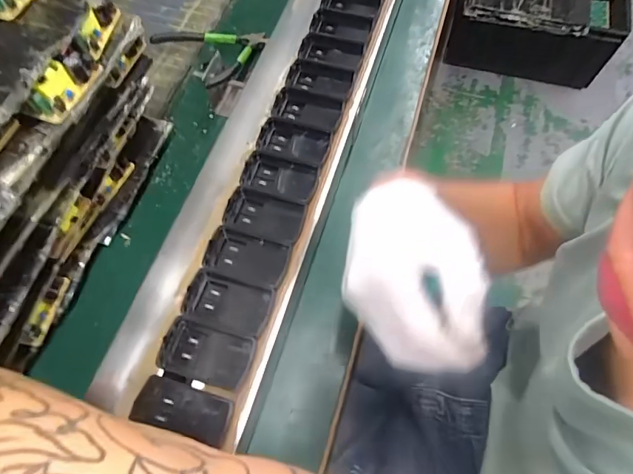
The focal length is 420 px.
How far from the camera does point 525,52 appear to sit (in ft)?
4.683

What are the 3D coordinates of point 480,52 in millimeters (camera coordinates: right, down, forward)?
(577, -646, 1471)

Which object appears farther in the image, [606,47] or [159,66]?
[606,47]

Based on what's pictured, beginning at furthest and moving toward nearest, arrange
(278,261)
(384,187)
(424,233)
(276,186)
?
(276,186) → (278,261) → (384,187) → (424,233)

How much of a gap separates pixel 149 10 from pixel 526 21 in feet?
3.941

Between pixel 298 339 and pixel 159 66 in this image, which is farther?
pixel 159 66

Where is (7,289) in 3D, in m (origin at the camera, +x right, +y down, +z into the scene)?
(-0.243, 0.042, 0.330)

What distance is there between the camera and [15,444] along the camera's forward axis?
0.141 metres

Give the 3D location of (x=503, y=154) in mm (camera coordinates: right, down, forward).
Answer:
(627, -274, 1392)

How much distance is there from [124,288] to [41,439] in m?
0.293

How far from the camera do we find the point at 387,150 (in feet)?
1.589

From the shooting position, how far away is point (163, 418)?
0.309 m

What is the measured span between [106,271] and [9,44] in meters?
0.204

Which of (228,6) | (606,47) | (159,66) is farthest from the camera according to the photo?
(606,47)

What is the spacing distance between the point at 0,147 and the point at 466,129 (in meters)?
1.399

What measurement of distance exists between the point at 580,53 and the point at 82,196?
5.218ft

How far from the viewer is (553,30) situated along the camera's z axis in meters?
1.305

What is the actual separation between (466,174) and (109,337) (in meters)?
1.254

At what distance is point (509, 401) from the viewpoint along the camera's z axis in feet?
1.390

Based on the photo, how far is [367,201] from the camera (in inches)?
11.38

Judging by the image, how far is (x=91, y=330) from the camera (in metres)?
0.385

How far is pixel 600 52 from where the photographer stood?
137.6 centimetres

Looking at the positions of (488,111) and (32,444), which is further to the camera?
(488,111)
